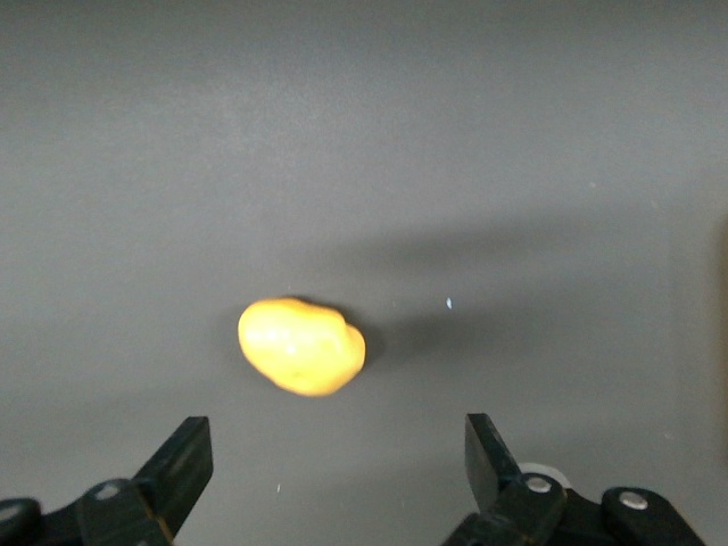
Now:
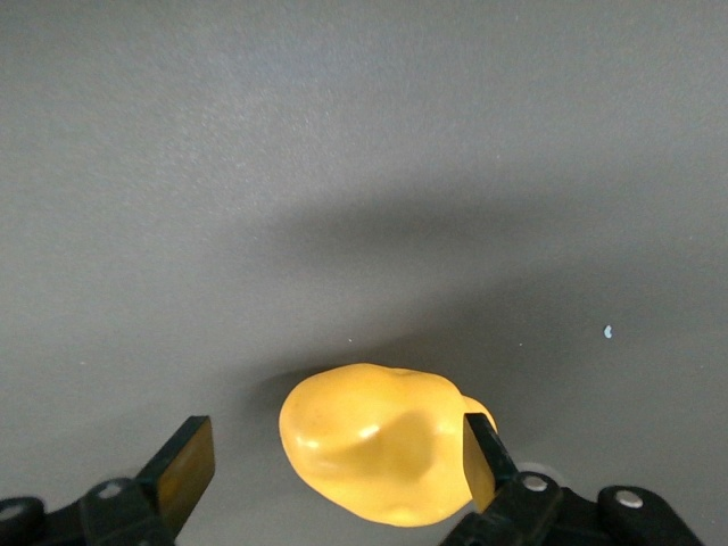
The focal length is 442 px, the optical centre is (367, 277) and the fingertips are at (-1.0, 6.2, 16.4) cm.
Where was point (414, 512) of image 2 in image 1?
[309, 383]
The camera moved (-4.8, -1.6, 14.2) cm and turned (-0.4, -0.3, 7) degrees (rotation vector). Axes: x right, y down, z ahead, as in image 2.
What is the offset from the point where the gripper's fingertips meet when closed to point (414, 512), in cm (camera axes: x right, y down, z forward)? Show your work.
Same point in image 1: (309, 383)
Lens distortion: small
Without the rotation = (309, 383) rotated by (0.4, 0.3, -7) degrees = (325, 386)
Shift in y = 386 - 512 = -126 px
Pixels from centre = 386 - 277 = 109 px
Depth = (focal length * move down - pixels from centre * move ahead) / shift = (442 * (-1.6) - 109 * 14.2) / (-126) = (-707.2 - 1547.8) / (-126) = -2255 / (-126) = 17.9 cm
Right of the camera = (x - centre x) * depth / focal length = (414 - 367) * 17.9 / 442 = 1.9 cm
Down from the camera = (y - centre y) * depth / focal length = (512 - 277) * 17.9 / 442 = 9.5 cm
Offset = (right, down, depth) - fingertips = (1.9, 9.5, 17.9) - (-1.0, 6.2, 16.4) = (2.9, 3.3, 1.5) cm
Between the fingers? no
